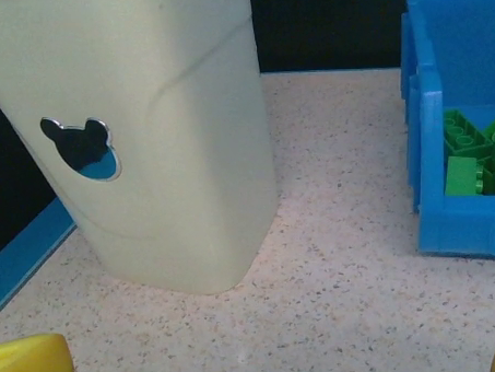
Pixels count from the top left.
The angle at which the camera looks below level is 34 degrees.
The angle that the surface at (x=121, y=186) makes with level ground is 87 degrees.
